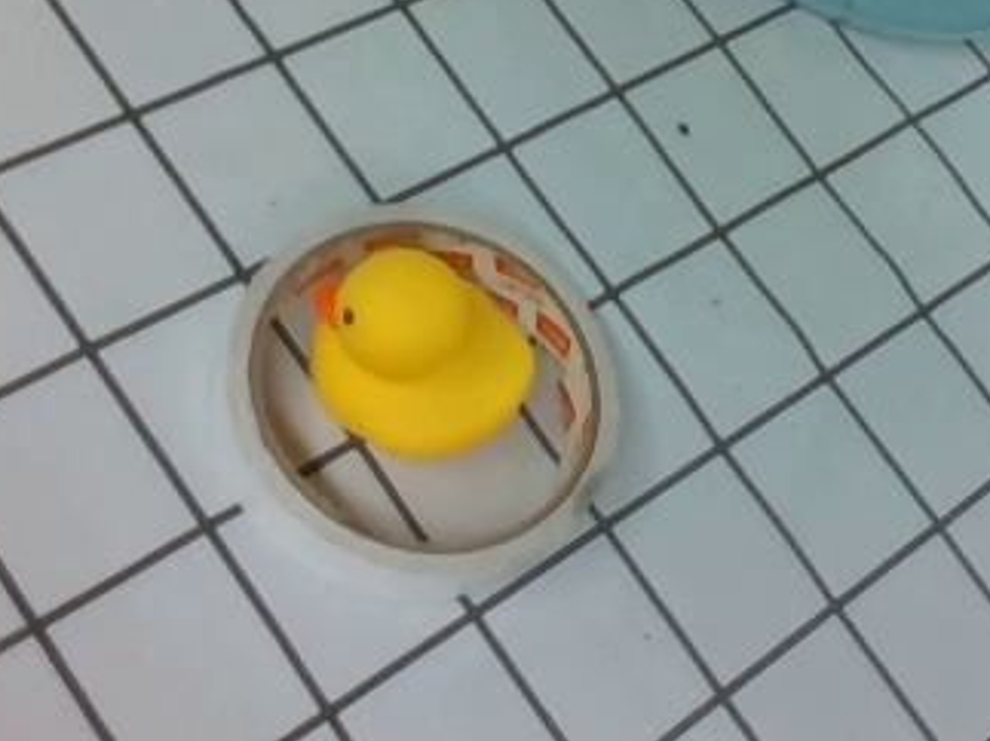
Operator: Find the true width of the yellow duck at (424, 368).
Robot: Around 51 mm across.
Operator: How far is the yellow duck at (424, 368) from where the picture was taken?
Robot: It's 413 mm away.
